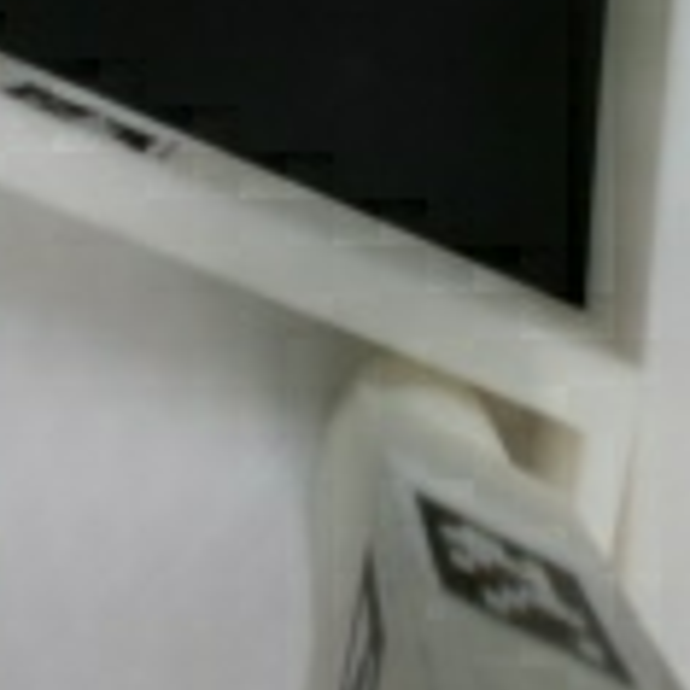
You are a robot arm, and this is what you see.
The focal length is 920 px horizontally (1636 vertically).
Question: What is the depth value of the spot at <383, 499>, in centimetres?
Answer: ~9.5 centimetres.

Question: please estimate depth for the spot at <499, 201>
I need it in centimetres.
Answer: ~15.5 centimetres.

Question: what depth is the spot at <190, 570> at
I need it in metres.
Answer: ~0.158 metres.

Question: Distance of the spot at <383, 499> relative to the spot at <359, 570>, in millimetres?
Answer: ~7 millimetres.

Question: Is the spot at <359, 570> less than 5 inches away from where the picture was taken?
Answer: Yes.

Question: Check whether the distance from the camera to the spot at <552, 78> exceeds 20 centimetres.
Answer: No.

